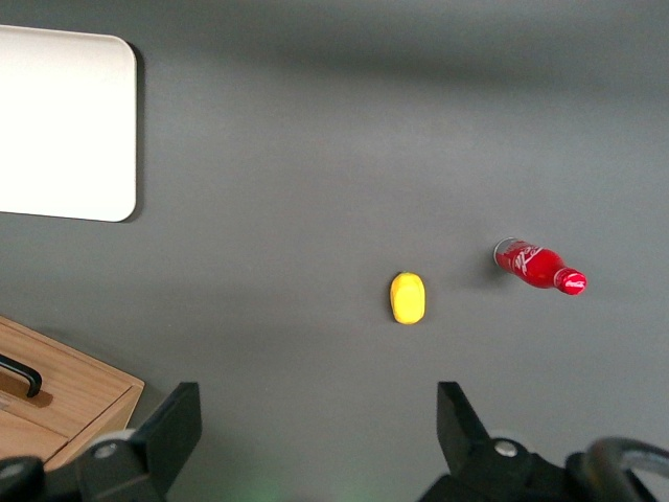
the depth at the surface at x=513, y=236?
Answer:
~61.1cm.
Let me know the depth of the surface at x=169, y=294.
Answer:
~63.1cm.
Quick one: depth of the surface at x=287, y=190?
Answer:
~60.1cm.
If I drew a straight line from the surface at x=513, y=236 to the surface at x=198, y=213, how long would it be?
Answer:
~48.0cm.
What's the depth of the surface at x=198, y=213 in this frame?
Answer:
~60.9cm.
